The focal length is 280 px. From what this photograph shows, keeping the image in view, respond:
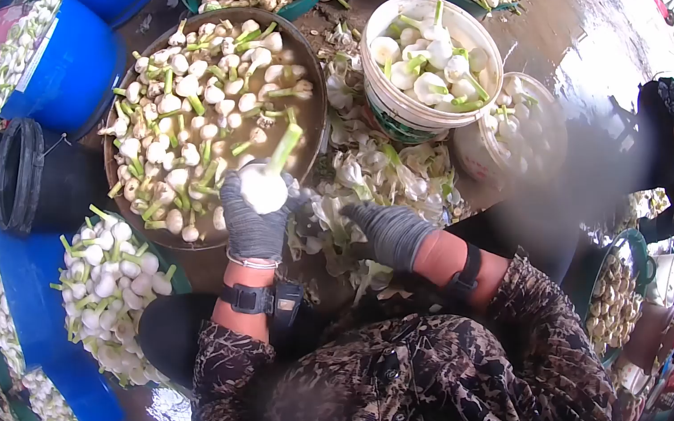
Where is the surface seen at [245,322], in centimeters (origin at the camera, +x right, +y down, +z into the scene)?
(-11.3, 14.4, 31.4)

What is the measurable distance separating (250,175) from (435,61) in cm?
40.7

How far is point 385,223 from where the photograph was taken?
1.163 feet

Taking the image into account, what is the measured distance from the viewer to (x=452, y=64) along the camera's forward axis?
1.392 ft

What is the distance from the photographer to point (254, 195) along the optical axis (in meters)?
0.322

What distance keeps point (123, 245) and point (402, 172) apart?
0.697 metres

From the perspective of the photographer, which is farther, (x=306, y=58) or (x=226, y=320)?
(x=306, y=58)

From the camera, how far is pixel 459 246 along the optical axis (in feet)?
1.057

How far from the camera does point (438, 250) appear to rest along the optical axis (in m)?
0.318

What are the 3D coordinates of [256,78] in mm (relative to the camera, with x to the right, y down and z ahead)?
(-185, -310, 573)

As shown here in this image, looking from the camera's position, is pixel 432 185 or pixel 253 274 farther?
pixel 432 185

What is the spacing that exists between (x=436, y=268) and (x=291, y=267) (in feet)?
1.608

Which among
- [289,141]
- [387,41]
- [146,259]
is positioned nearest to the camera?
[289,141]

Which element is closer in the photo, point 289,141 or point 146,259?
point 289,141

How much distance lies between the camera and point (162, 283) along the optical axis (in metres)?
0.562

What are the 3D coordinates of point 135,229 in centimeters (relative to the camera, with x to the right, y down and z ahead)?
(-51.2, 5.7, 56.8)

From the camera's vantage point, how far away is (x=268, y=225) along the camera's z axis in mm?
343

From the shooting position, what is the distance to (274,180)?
329mm

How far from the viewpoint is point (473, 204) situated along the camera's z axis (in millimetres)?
725

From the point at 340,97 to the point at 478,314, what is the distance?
0.604 meters

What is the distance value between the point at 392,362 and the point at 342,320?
176mm

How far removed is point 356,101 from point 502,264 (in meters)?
0.562

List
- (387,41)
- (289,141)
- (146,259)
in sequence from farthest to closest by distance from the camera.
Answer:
(146,259), (387,41), (289,141)
